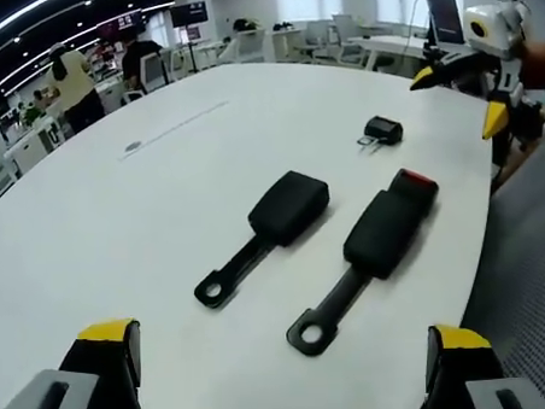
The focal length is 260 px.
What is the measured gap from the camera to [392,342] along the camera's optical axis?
5.97 inches

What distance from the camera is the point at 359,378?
138mm

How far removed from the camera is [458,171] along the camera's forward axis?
10.86 inches

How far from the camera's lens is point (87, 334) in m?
0.07

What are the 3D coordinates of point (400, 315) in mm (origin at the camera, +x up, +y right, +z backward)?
(-85, 97, -165)

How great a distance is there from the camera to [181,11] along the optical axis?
7.354 ft

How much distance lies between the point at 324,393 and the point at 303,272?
103mm

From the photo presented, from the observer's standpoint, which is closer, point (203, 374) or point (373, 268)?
point (203, 374)

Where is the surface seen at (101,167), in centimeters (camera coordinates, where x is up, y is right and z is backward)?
(7.4, -34.1, -42.7)

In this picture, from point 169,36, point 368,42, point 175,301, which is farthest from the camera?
point 169,36

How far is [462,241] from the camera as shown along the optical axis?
200 mm

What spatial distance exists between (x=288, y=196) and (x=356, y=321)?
0.13m

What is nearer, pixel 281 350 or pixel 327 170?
pixel 281 350

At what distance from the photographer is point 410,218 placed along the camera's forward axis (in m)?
0.19

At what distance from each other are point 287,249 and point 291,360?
0.10m

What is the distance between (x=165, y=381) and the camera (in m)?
0.15

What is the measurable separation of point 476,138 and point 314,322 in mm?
422

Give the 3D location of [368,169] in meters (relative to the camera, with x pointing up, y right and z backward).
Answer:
(0.043, 0.119, -0.302)

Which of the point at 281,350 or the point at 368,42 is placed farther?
the point at 368,42

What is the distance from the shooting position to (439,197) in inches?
9.79

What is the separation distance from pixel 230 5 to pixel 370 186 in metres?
5.78

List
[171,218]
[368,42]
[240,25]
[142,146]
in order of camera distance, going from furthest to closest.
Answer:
[240,25]
[368,42]
[142,146]
[171,218]

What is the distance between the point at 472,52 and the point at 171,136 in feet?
1.75
